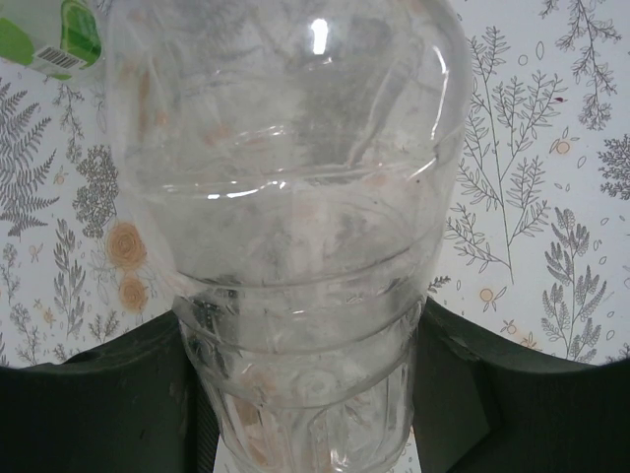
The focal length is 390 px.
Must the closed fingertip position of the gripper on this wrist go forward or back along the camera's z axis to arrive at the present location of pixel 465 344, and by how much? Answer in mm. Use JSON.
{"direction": "back", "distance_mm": 67}

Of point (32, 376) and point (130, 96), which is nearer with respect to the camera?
point (32, 376)

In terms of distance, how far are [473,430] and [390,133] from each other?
0.760 ft

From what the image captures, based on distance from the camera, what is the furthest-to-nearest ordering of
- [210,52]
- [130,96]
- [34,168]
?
[34,168], [130,96], [210,52]

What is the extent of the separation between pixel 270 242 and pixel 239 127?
0.09 metres

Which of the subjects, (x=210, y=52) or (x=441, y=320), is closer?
(x=441, y=320)

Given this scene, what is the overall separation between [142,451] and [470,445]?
63 mm

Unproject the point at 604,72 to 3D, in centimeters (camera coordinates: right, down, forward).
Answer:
(18.4, -10.3, 23.9)

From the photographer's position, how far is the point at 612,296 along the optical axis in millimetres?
244

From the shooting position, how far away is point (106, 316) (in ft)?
1.12

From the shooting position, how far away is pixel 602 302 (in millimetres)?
245

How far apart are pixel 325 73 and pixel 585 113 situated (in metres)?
0.17

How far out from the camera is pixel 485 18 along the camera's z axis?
0.26 m

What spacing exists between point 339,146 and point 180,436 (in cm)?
22.8

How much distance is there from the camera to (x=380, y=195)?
0.28 meters

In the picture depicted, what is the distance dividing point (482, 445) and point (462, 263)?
212mm

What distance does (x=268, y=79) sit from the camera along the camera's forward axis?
0.29 metres

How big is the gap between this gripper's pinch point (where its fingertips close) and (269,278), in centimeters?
15.6

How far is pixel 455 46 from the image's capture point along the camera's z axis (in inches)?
10.21

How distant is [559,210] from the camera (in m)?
0.25

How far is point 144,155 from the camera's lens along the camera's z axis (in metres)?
0.32

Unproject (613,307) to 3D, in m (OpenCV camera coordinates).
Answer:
(0.193, 0.045, 0.244)

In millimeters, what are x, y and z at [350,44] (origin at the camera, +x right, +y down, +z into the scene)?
(28, -138, 275)

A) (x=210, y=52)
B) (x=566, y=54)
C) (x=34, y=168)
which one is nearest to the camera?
(x=566, y=54)

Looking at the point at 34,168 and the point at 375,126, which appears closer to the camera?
the point at 375,126

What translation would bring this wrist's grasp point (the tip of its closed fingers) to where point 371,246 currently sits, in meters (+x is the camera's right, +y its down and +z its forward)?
(0.043, -0.012, 0.131)

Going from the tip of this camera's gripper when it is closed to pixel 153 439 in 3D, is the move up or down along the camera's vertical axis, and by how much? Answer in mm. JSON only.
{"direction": "down", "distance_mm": 22}
